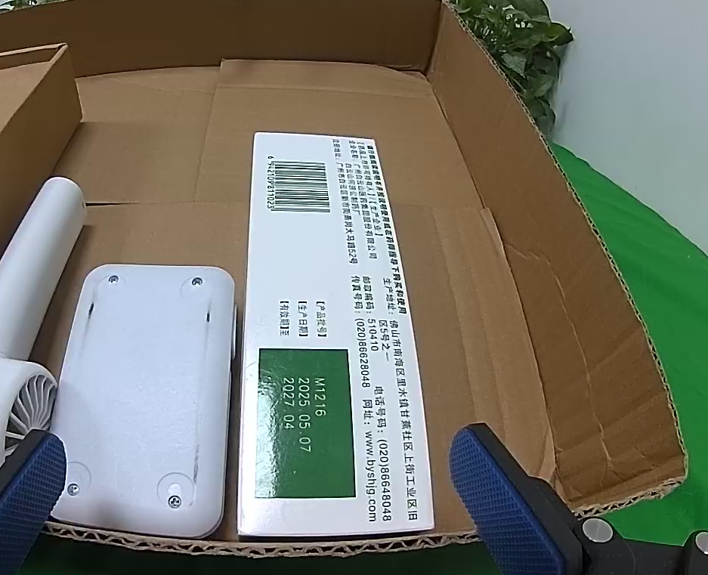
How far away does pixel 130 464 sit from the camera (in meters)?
0.133

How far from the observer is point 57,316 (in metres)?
0.178

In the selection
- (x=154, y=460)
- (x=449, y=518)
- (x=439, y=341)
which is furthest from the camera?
(x=439, y=341)

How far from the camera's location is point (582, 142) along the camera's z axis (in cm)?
80.6

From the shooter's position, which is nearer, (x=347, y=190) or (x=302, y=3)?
(x=347, y=190)

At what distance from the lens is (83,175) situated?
0.239 meters

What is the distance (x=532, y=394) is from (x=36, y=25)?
420mm

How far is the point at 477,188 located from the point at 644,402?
0.170 meters

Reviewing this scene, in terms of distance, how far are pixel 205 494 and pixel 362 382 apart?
64mm

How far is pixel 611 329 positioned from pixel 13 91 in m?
0.329

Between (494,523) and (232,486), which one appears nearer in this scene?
(494,523)

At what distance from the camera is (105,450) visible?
5.24 inches

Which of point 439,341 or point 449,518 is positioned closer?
point 449,518

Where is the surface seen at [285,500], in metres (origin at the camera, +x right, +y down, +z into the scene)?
(-0.018, 0.064, 0.129)

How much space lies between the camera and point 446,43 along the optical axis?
31.2cm

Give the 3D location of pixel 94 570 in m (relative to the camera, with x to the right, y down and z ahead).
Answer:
(-0.085, 0.101, 0.122)

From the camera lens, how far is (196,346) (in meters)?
0.164

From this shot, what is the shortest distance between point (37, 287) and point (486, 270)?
212 mm

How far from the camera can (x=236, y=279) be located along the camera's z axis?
8.18 inches

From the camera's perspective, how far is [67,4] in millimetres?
260

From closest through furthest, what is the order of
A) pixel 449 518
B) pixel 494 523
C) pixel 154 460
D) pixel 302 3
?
pixel 494 523 < pixel 154 460 < pixel 449 518 < pixel 302 3

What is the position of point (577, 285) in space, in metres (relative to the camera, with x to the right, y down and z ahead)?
(0.095, -0.001, 0.180)

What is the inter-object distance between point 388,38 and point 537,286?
0.235 m
